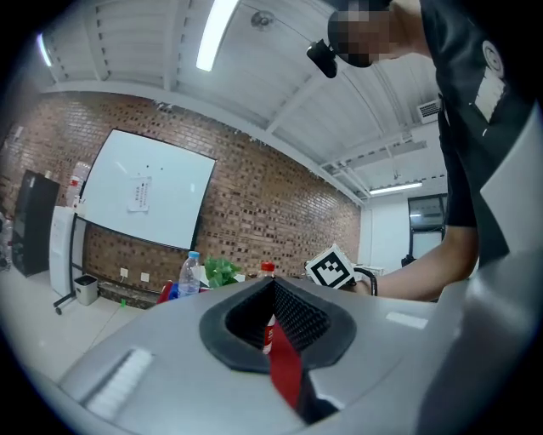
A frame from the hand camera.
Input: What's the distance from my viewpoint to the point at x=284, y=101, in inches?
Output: 58.8 in.
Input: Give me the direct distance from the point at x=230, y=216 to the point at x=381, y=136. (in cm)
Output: 243.5 cm.
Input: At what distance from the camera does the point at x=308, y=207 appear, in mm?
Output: 2252 mm.
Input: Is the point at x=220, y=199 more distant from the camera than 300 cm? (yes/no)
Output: No.
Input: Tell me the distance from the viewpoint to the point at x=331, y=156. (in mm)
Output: 2410 mm.
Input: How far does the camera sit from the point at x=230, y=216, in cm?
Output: 151.6 cm.
